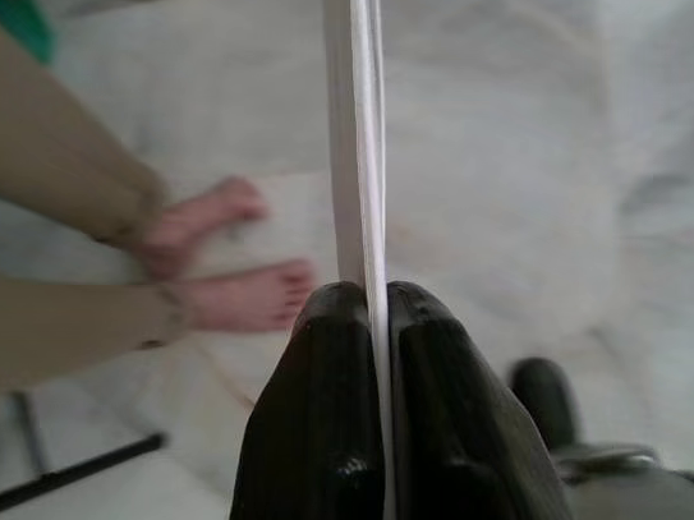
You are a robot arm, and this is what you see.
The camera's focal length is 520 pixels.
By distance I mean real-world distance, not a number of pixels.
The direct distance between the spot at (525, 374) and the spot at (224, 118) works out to twenty-three inches.
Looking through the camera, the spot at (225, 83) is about thirty-three inches away.
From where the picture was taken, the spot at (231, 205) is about thirty inches away.
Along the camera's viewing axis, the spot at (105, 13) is thirty-five inches out.
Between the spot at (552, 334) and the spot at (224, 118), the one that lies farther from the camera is the spot at (224, 118).
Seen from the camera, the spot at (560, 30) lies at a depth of twenty-eight inches.
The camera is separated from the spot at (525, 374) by twenty-five inches.
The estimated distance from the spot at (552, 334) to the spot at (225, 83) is twenty-four inches.
